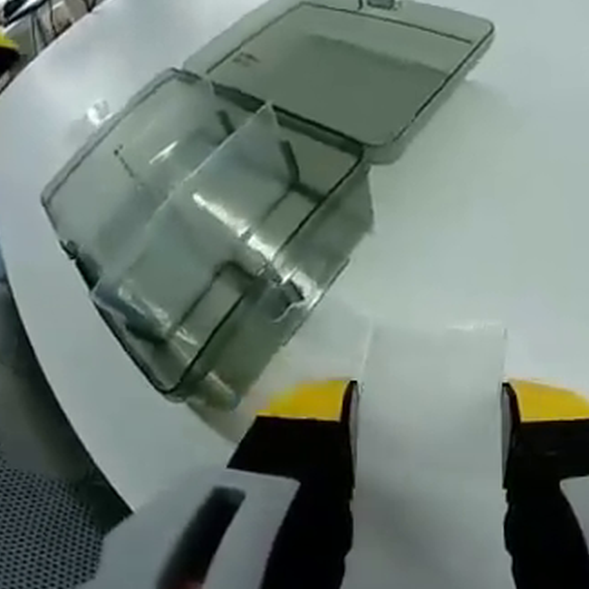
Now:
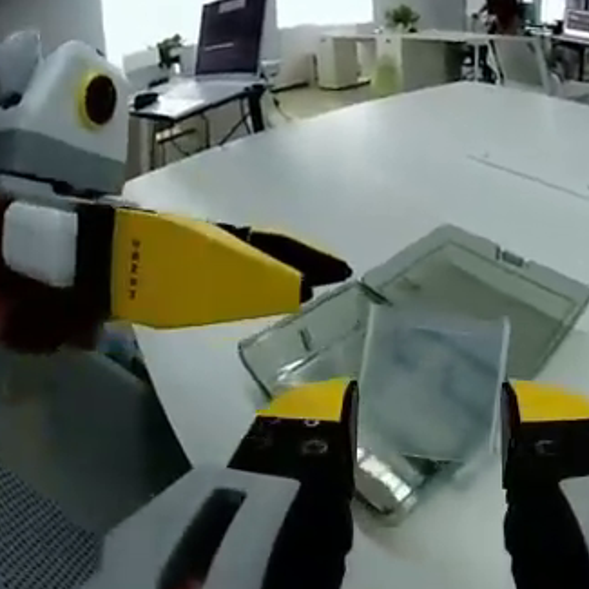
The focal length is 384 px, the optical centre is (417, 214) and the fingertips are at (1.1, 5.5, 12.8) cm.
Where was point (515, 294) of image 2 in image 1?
[391, 52]
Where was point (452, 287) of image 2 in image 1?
[307, 59]
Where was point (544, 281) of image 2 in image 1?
[424, 21]
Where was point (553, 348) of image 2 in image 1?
[444, 96]
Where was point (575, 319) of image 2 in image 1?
[471, 64]
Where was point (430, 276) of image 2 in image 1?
[279, 49]
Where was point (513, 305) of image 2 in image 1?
[390, 65]
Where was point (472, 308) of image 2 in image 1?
[333, 78]
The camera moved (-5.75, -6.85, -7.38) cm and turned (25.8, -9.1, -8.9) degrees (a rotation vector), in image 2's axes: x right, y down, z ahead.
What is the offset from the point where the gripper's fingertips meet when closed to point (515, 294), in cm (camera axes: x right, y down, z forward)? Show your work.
In image 1: (391, 52)
Lens distortion: too large to triangulate
Depth: about 31.0 cm
Right of the camera: about 8.3 cm
Down from the camera: about 6.7 cm
Offset = (right, down, depth) - fingertips = (8.3, 6.7, 31.0) - (1.1, 5.5, 12.8) = (7.2, 1.2, 18.2) cm
Between the fingers? no
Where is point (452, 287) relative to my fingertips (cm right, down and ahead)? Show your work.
In image 1: (307, 59)
Lens distortion: too large to triangulate
Depth: about 32.2 cm
Right of the camera = (x - centre x) * depth / focal length = (452 - 417) * 32.2 / 384 = 2.9 cm
Down from the camera = (y - centre y) * depth / focal length = (287 - 214) * 32.2 / 384 = 6.1 cm
Offset = (right, down, depth) - fingertips = (2.9, 6.1, 32.2) - (1.1, 5.5, 12.8) = (1.8, 0.6, 19.4) cm
Between the fingers? no
